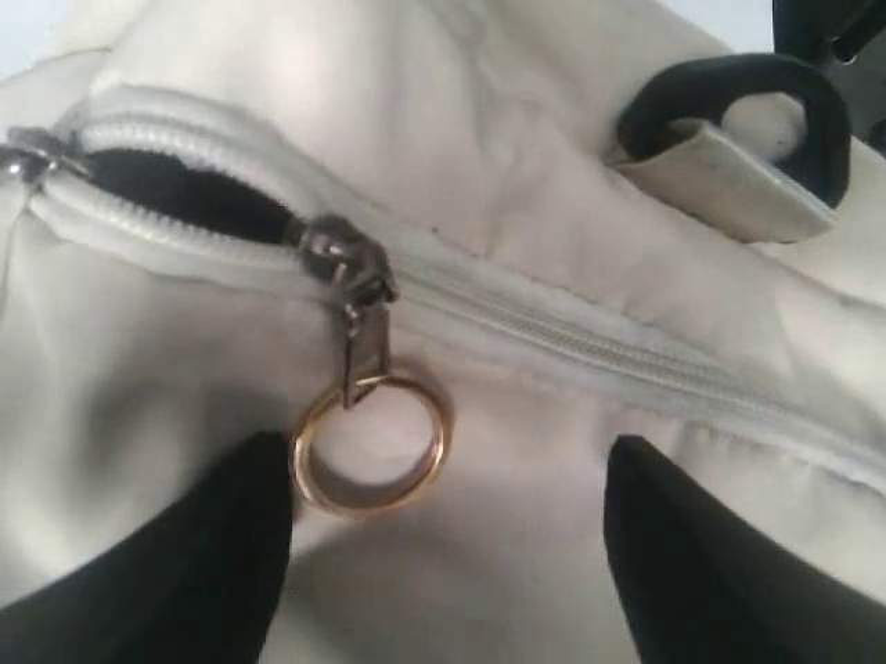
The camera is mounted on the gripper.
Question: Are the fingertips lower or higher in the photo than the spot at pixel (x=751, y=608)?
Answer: higher

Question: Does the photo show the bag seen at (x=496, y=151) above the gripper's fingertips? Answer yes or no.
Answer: yes

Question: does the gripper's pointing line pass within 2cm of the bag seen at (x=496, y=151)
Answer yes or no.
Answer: no

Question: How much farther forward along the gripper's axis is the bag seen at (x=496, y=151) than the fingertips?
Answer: around 1.1in

